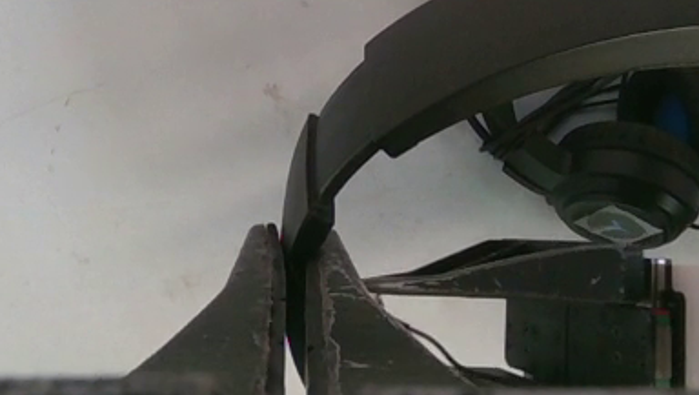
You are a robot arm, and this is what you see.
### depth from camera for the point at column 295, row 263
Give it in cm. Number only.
12.7

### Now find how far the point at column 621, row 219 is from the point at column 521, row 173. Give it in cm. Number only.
7.1

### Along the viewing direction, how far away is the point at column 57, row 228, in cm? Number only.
49.3

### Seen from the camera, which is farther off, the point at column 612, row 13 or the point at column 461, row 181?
point at column 461, row 181

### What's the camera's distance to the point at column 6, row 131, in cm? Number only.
49.2

